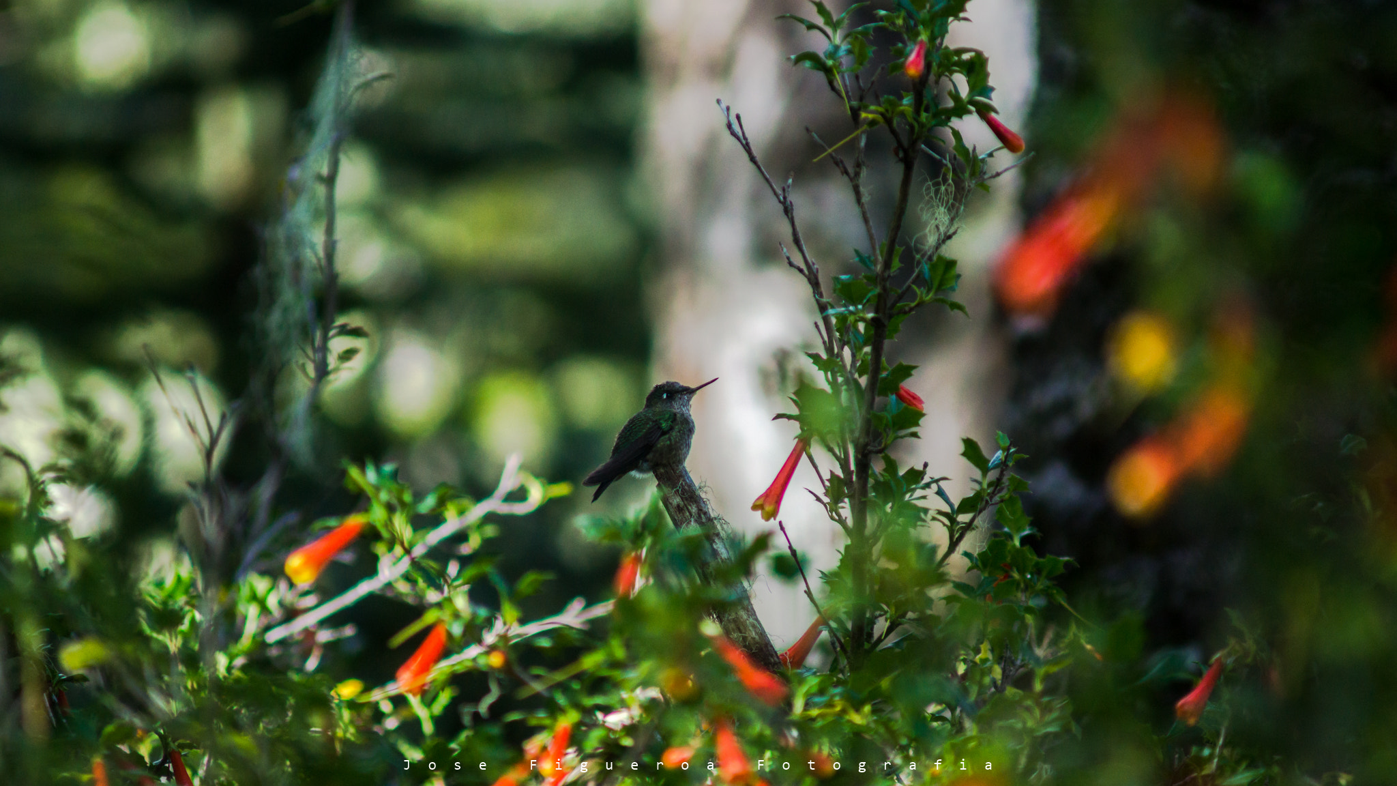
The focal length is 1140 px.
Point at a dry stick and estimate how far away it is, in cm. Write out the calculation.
Location: (419, 551)
Endpoints: (269, 641), (522, 482)
Size in the image = √((522 − 269)² + (641 − 482)²) = 299 px
Physical size ≈ 18.9 cm
Depth = focal length × physical size ÷ size in the image = 1140 × 18.9 ÷ 299 = 72.1 cm
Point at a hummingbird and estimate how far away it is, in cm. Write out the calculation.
Location: (651, 435)
Endpoints: (593, 501), (715, 376)
Size in the image = √((715 − 593)² + (501 − 376)²) = 175 px
Physical size ≈ 9.7 cm
Depth = focal length × physical size ÷ size in the image = 1140 × 9.7 ÷ 175 = 63.2 cm
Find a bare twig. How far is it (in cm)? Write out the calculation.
Location: (812, 595)
Endpoints: (777, 520), (846, 662)
Size in the image = √((846 − 777)² + (662 − 520)²) = 158 px
Physical size ≈ 8.7 cm
Depth = focal length × physical size ÷ size in the image = 1140 × 8.7 ÷ 158 = 62.8 cm
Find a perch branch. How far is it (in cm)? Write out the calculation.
Location: (717, 537)
Endpoints: (670, 467), (770, 670)
Size in the image = √((770 − 670)² + (670 − 467)²) = 226 px
Physical size ≈ 12.1 cm
Depth = focal length × physical size ÷ size in the image = 1140 × 12.1 ÷ 226 = 61.0 cm
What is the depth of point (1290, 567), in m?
0.448
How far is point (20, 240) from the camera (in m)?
0.763
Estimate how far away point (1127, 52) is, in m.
0.403
